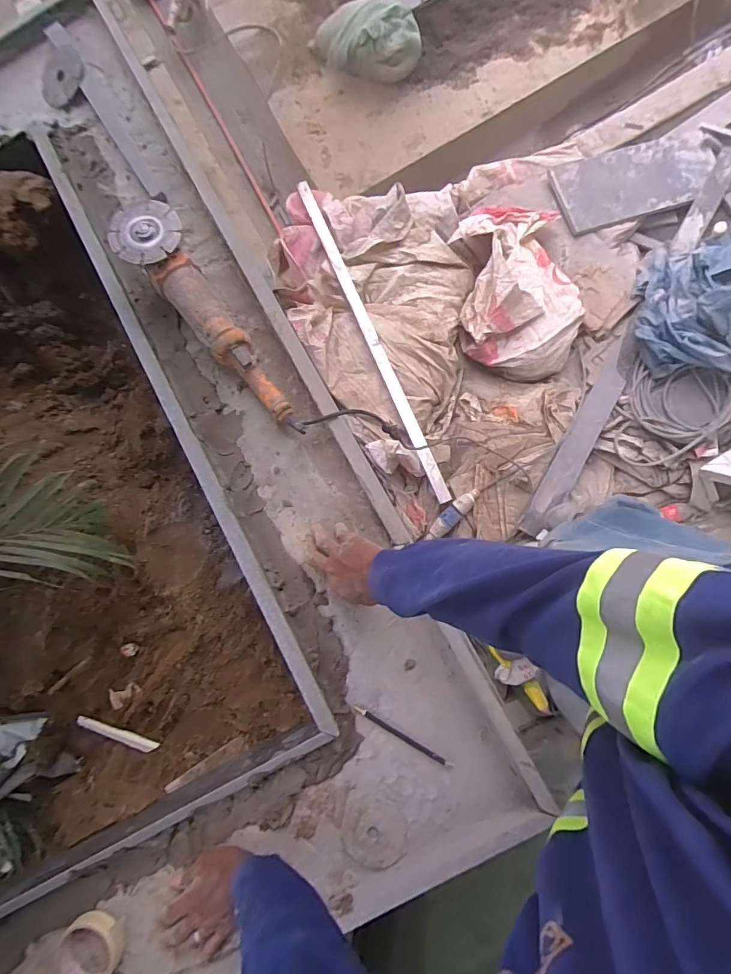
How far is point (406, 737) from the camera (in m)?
0.64
